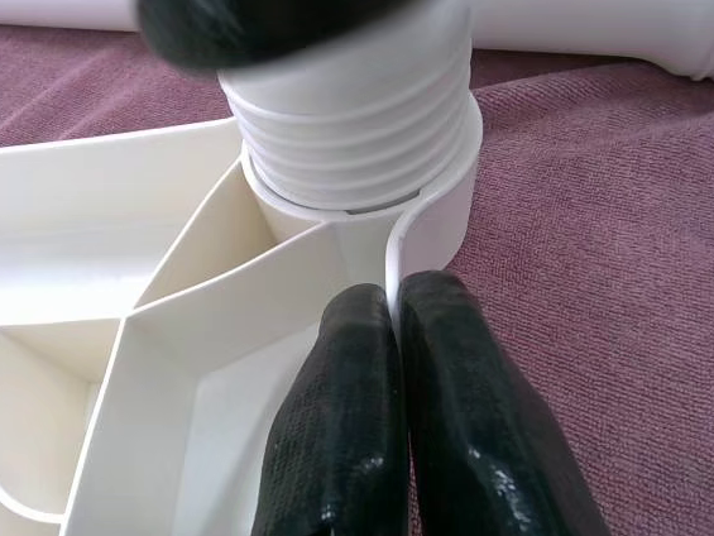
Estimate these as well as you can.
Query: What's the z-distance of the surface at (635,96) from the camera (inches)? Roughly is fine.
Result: 7 in or so.
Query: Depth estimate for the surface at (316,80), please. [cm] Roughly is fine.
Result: Looks like 9 cm.
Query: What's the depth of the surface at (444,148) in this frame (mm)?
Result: Somewhere near 115 mm.
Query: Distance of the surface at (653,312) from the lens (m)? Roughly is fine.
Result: Roughly 0.13 m from the viewpoint.
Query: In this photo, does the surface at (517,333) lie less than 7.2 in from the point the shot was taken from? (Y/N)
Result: Y
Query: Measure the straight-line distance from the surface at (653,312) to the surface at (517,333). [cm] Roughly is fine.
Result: Straight line: 4 cm.
